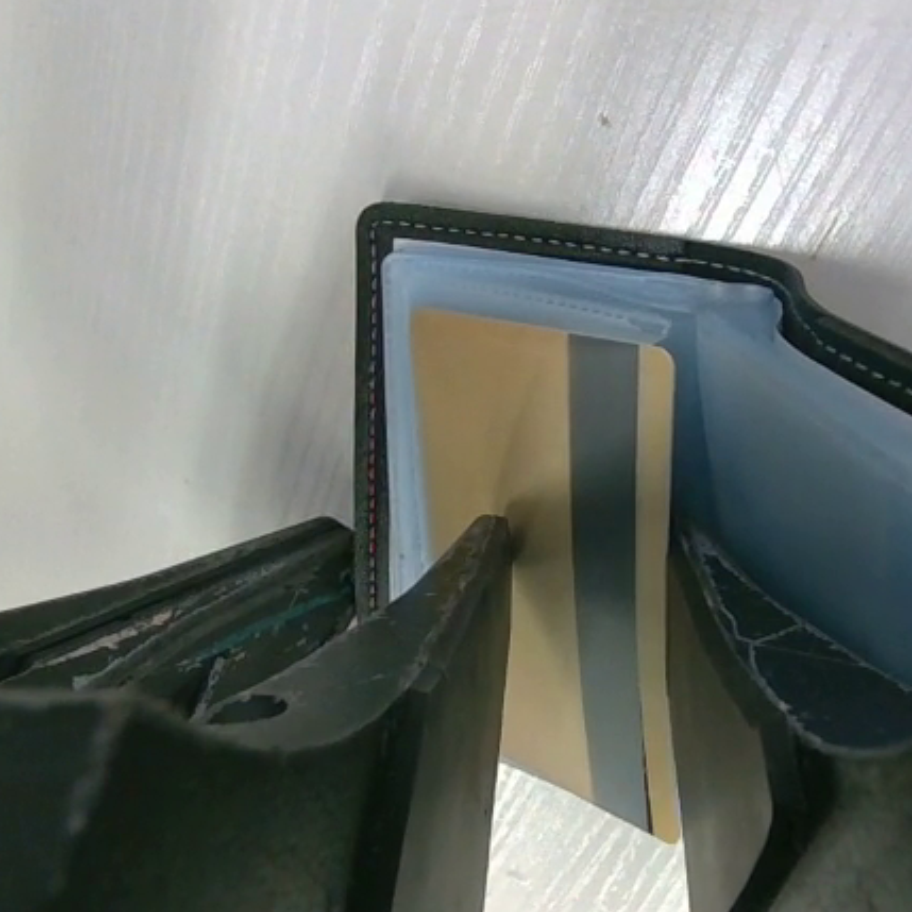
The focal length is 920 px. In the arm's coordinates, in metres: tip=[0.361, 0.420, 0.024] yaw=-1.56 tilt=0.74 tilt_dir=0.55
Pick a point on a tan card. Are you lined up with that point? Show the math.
Tan card: pixel (543, 402)
Where the gripper would land, going straight down: (582, 531)
Error right in the image ≈ -0.005 m
Error up in the image ≈ 0.022 m
Image right, in the arm's axes = (cos(yaw), sin(yaw)) = (cos(-1.56), sin(-1.56)) = (0.011, -1.000)
Image up, in the arm's axes = (-sin(yaw), cos(yaw)) = (1.000, 0.011)
Move = error right * image right + error up * image up = -0.005 * (0.011, -1.000) + 0.022 * (1.000, 0.011) = (0.022, 0.005) m
Goal = tip + move = (0.361, 0.420) + (0.022, 0.005) = (0.383, 0.425) m
Distance to move = sqrt(0.022^2 + 0.005^2) = 0.023 m
Lined up (within 0.02 m)? 0.023 >= 0.02, so no
